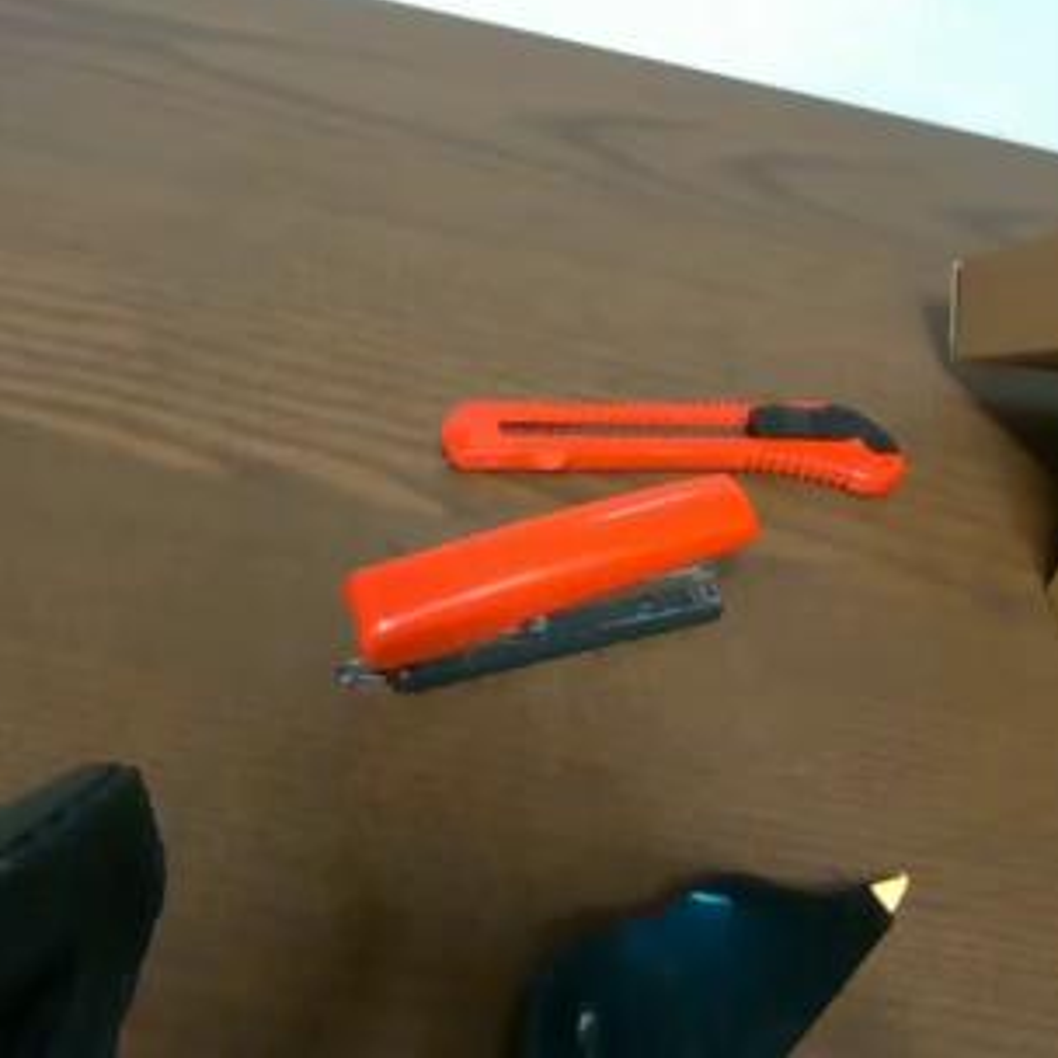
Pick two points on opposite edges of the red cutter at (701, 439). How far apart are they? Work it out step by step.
Physical size ~ 14.5 cm
Edge pixels: (447, 424), (899, 452)
Size in the image = sqrt((899 - 447)**2 + (452 - 424)**2) = 453 px
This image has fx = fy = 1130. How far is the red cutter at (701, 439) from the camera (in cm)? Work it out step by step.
Depth = focal length * physical size / size in the image = 1130 * 14.5 / 453 = 36.2 cm
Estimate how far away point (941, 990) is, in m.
0.247
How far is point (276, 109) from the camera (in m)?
0.469
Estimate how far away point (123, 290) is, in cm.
36.2
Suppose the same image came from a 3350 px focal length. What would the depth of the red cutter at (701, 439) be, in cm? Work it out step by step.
Depth = focal length * physical size / size in the image = 3350 * 14.5 / 453 = 107.2 cm
